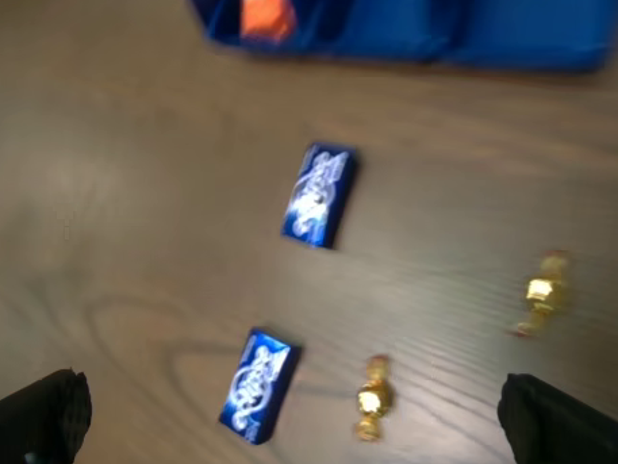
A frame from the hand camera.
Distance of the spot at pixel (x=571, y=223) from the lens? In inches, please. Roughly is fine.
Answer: About 11 inches.
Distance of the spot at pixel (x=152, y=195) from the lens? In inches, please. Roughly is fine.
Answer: About 17 inches.
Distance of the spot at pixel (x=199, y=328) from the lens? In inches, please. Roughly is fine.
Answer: About 15 inches.
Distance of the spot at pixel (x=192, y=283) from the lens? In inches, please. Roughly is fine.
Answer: About 15 inches.
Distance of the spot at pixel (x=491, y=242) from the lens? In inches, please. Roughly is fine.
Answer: About 12 inches.
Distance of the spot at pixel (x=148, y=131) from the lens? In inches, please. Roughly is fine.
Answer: About 18 inches.
